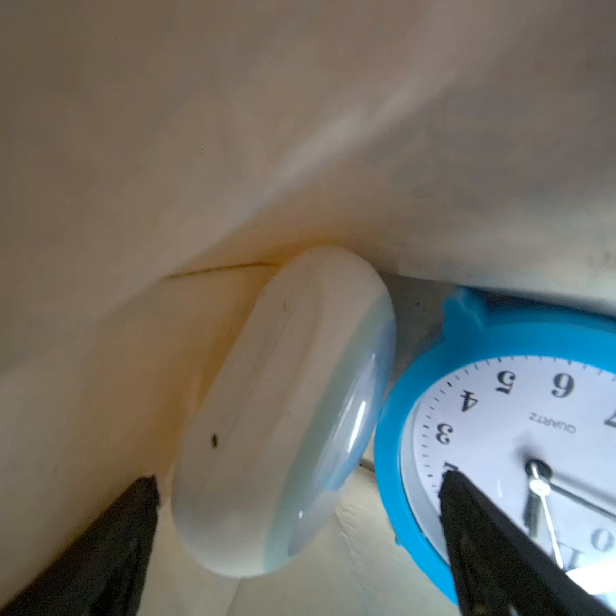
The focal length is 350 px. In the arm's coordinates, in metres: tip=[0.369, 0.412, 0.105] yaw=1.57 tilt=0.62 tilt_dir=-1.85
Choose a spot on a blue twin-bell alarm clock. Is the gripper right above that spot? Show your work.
Blue twin-bell alarm clock: pixel (570, 426)
Where the gripper would land: (294, 500)
Error right in the image ≈ 0.061 m
Error up in the image ≈ 0.011 m
Image right, in the arm's axes = (cos(yaw), sin(yaw)) = (cos(1.57), sin(1.57)) = (0.001, 1.000)
Image up, in the arm's axes = (-sin(yaw), cos(yaw)) = (-1.000, 0.001)
Move = error right · image right + error up · image up = 0.061 · (0.001, 1.000) + 0.011 · (-1.000, 0.001) = (-0.011, 0.061) m
New position = tip + move = (0.369, 0.412) + (-0.011, 0.061) = (0.358, 0.473) m
Distance to move = √((-0.011)² + 0.061²) = 0.062 m
Lined up (within 0.02 m)? 0.062 ≥ 0.02, so no
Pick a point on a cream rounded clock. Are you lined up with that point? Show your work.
Cream rounded clock: pixel (278, 426)
Where the gripper would land: (294, 500)
Error right in the image ≈ -0.006 m
Error up in the image ≈ 0.020 m
Image right, in the arm's axes = (cos(yaw), sin(yaw)) = (cos(1.57), sin(1.57)) = (0.001, 1.000)
Image up, in the arm's axes = (-sin(yaw), cos(yaw)) = (-1.000, 0.001)
Move = error right · image right + error up · image up = -0.006 · (0.001, 1.000) + 0.020 · (-1.000, 0.001) = (-0.020, -0.006) m
New position = tip + move = (0.369, 0.412) + (-0.020, -0.006) = (0.349, 0.406) m
Distance to move = √((-0.020)² + (-0.006)²) = 0.021 m
Lined up (within 0.02 m)? 0.021 ≥ 0.02, so no
